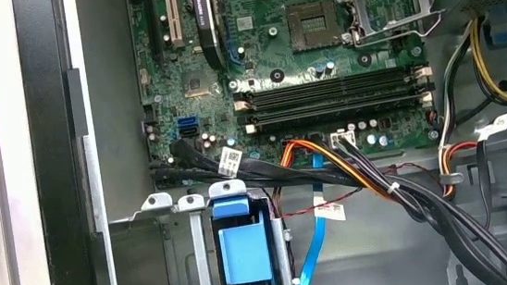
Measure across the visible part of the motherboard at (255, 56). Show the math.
Physical size ≈ 24.7 cm
Edge pixels: (136, 60), (425, 52)
Size in pixels = √((425 − 136)² + (60 − 52)²) = 289 px
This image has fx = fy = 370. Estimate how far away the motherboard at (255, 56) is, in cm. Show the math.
Depth = focal length × physical size / size in pixels = 370 × 24.7 / 289 = 31.6 cm
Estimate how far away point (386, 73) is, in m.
0.30
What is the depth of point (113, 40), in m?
0.27
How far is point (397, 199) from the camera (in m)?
0.25
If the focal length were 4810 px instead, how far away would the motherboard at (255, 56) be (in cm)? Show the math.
Depth = focal length × physical size / size in pixels = 4810 × 24.7 / 289 = 411.1 cm
